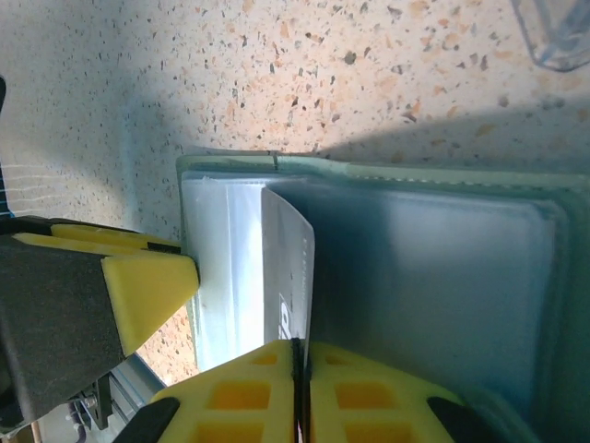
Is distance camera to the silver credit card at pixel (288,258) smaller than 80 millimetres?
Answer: No
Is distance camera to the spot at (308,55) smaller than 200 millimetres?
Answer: Yes
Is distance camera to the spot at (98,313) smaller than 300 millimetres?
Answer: Yes
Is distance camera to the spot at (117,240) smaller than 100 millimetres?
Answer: No
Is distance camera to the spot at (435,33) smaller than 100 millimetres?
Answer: Yes
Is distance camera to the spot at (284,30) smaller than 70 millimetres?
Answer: No
